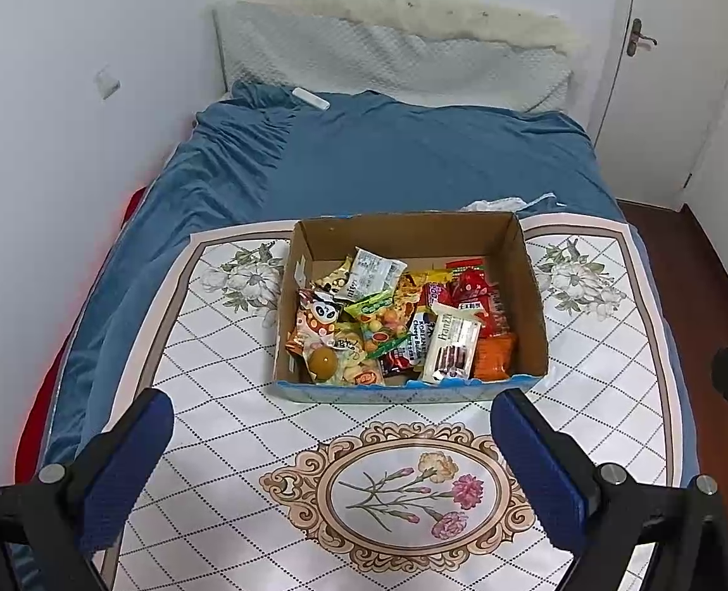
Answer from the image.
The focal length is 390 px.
1. Which is closer: the flowery mat at pixel (264,480), the bed at pixel (391,151)?
flowery mat
2. For this image, determine the depth of pixel (629,447). (in cm) Number only.
42.3
3. Report the depth value at pixel (436,104). (in cm) Number only.
141.8
